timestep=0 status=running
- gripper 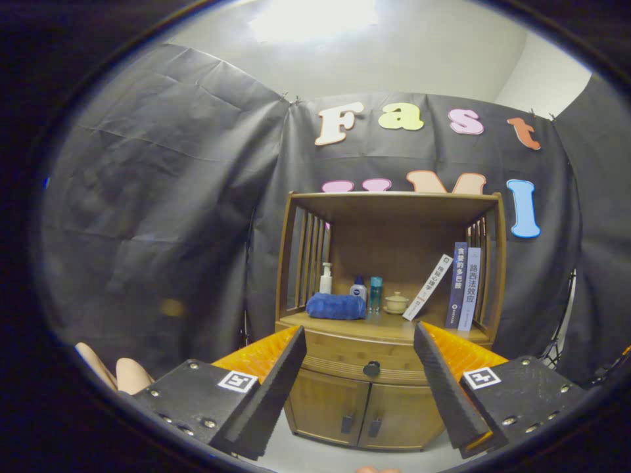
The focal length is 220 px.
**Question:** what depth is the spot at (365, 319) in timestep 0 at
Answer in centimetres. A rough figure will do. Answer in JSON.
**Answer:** {"result_cm": 57}

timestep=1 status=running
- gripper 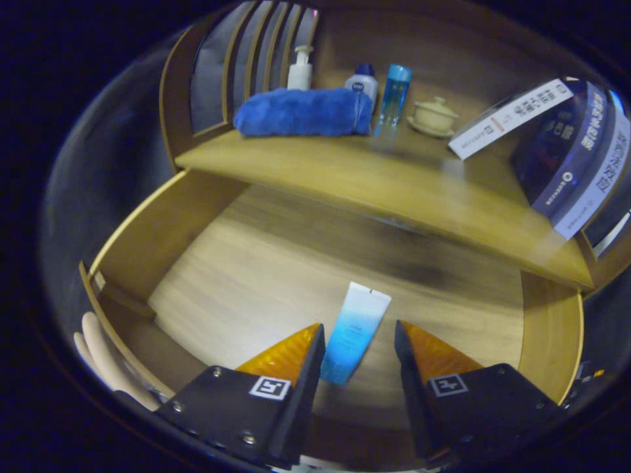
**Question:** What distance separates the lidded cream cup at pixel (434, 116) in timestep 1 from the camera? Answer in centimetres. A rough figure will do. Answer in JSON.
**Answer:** {"result_cm": 24}

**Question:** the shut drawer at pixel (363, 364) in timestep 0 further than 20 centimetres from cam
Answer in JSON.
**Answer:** {"result": true}

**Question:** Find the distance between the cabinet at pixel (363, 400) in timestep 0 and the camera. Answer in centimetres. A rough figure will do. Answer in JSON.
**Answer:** {"result_cm": 38}

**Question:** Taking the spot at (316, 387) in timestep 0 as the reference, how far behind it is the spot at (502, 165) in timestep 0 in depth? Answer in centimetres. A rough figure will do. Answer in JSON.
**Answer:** {"result_cm": 23}

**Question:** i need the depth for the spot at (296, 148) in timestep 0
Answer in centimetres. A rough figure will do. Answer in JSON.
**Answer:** {"result_cm": 110}

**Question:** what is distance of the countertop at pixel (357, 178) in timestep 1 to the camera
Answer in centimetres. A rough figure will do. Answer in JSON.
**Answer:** {"result_cm": 18}

